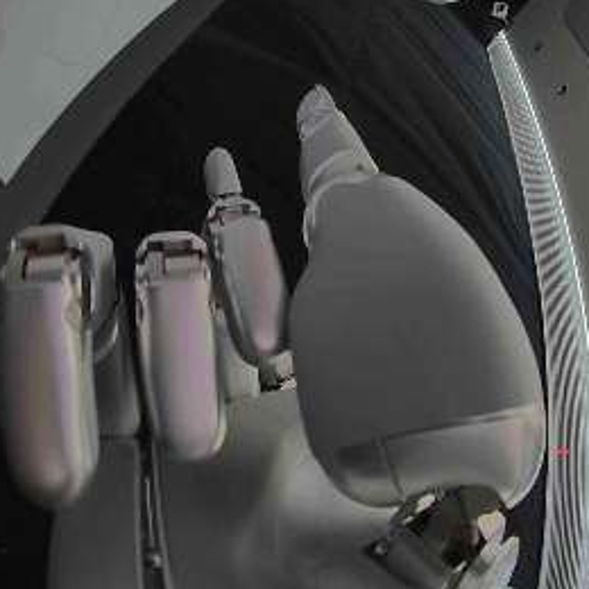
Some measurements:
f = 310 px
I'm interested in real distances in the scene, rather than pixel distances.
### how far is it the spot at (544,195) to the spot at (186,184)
1.85 meters

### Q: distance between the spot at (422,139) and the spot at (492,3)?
2.61 meters

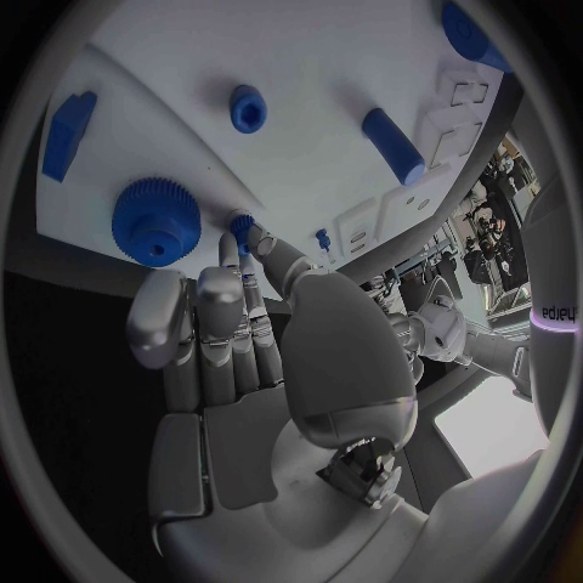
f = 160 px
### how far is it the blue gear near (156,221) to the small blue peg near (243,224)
0.06 meters

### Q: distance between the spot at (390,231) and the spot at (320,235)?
0.16 meters

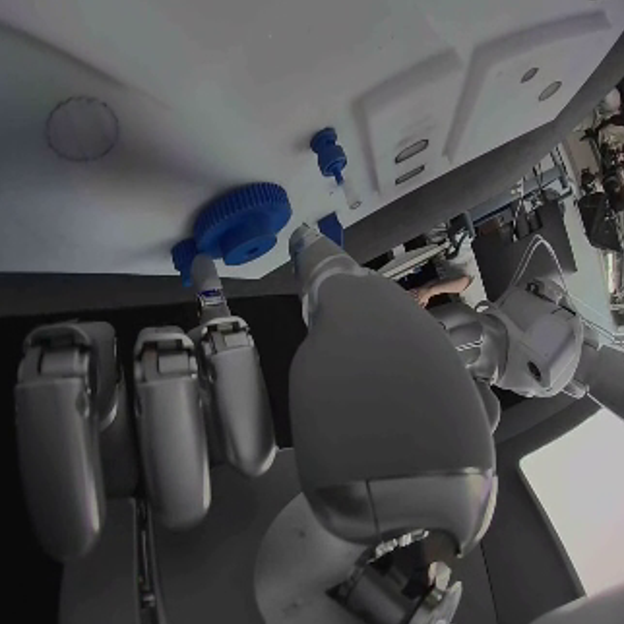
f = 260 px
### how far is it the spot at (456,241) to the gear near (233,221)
1.57 meters

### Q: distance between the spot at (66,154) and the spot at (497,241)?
1.68 meters

